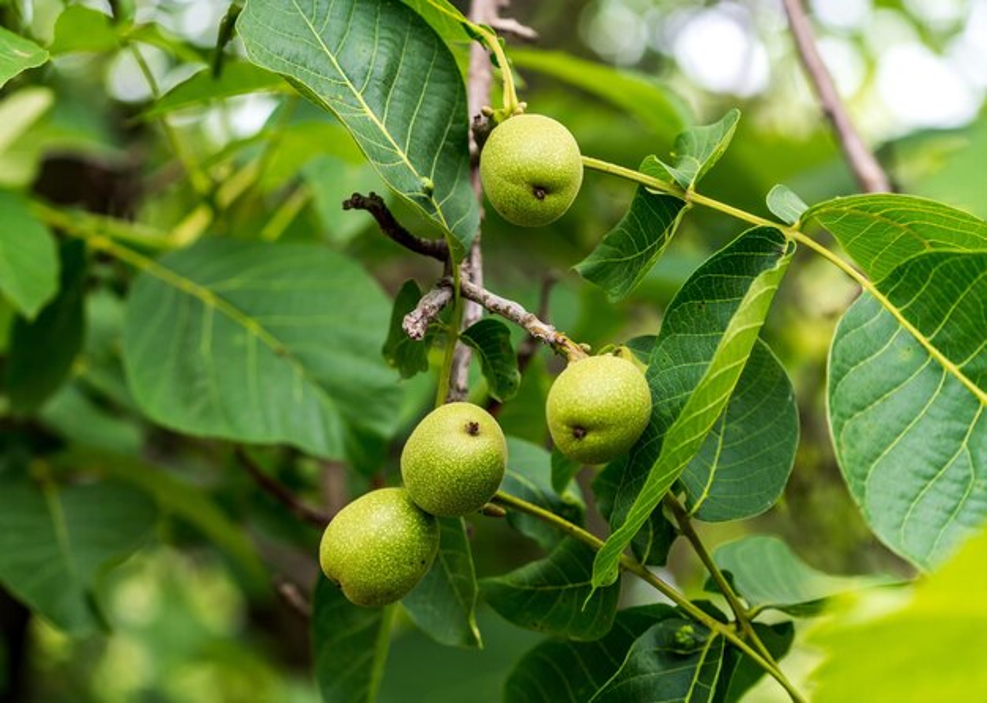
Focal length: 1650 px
What's the camera's distance to the leaf stem at [716, 574]?
(A) 289 millimeters (B) 622 millimeters (C) 424 millimeters
(B) 622 millimeters
What's the distance from my viewpoint to the cluster of walnuts?
(A) 562 millimeters (B) 377 millimeters
(A) 562 millimeters
For this image, determine the depth of the green walnut at [379, 547].
(A) 2422 millimeters (B) 273 millimeters (C) 565 millimeters (D) 1170 millimeters
(C) 565 millimeters
Give me the direct distance from the leaf stem at [716, 574] to the green walnut at [379, 547].
(A) 211 millimeters (B) 137 millimeters
(B) 137 millimeters
Distance of the dark brown branch at [396, 226] from the lens?
(A) 282 millimeters (B) 602 millimeters
(B) 602 millimeters
What's the distance between the dark brown branch at [396, 226] and the cluster of walnuts at [470, 432]?
(A) 175 millimeters (B) 88 millimeters
(B) 88 millimeters
how far away is the green leaf at [697, 372] from the camera in this shot
(A) 570 millimeters (B) 2292 millimeters (C) 1143 millimeters
(A) 570 millimeters
how far is it the green leaf at [697, 372] to the surface at [37, 251]
(A) 564 millimeters (B) 388 millimeters (C) 818 millimeters (D) 267 millimeters
(B) 388 millimeters
